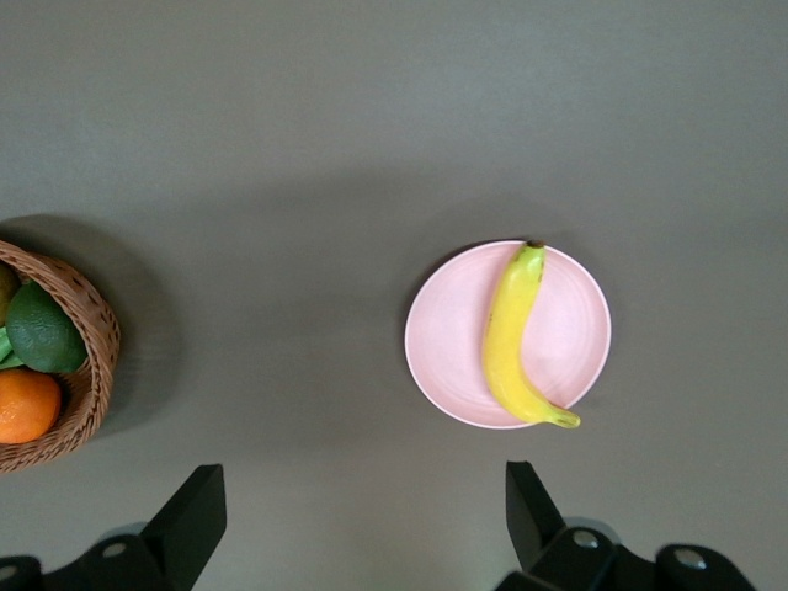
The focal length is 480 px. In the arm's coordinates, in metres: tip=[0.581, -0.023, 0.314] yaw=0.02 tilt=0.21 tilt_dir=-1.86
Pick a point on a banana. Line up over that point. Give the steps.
Banana: at (510, 384)
Where the gripper would land: (402, 258)
Gap right in the picture ≈ 0.105 m
Gap up in the picture ≈ -0.118 m
Picture right, in the arm's axes = (cos(yaw), sin(yaw)) = (cos(0.02), sin(0.02)) = (1.000, 0.020)
Picture up, in the arm's axes = (-sin(yaw), cos(yaw)) = (-0.020, 1.000)
Move = gap right * picture right + gap up * picture up = 0.105 * (1.000, 0.020) + (-0.118) * (-0.020, 1.000) = (0.107, -0.116) m
New position = tip + move = (0.581, -0.023) + (0.107, -0.116) = (0.688, -0.139) m
Distance to move = sqrt(0.107^2 + (-0.116)^2) = 0.158 m
Lined up before moving (within 0.02 m)? 0.158 >= 0.02, so no
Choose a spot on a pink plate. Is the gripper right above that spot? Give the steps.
Pink plate: at (568, 331)
Where the gripper would land: (402, 258)
Gap right in the picture ≈ 0.165 m
Gap up in the picture ≈ -0.075 m
Picture right, in the arm's axes = (cos(yaw), sin(yaw)) = (cos(0.02), sin(0.02)) = (1.000, 0.020)
Picture up, in the arm's axes = (-sin(yaw), cos(yaw)) = (-0.020, 1.000)
Move = gap right * picture right + gap up * picture up = 0.165 * (1.000, 0.020) + (-0.075) * (-0.020, 1.000) = (0.167, -0.072) m
New position = tip + move = (0.581, -0.023) + (0.167, -0.072) = (0.748, -0.095) m
Distance to move = sqrt(0.167^2 + (-0.072)^2) = 0.182 m
Lined up (within 0.02 m)? 0.182 >= 0.02, so no
